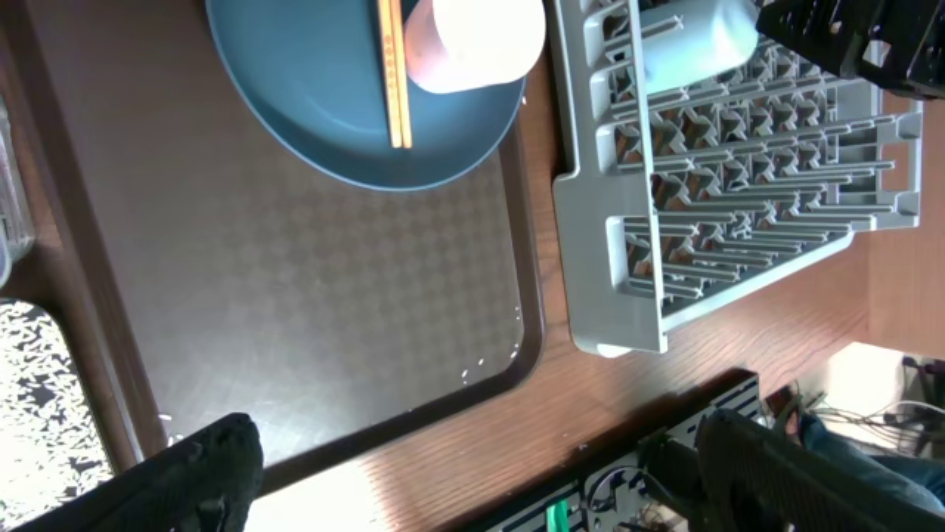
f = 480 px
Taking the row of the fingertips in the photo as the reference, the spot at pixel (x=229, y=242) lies above it.
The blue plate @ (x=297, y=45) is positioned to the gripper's left.
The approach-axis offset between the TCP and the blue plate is 265 mm.
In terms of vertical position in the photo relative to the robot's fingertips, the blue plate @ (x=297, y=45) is further up.
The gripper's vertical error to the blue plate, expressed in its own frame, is 65 mm up.
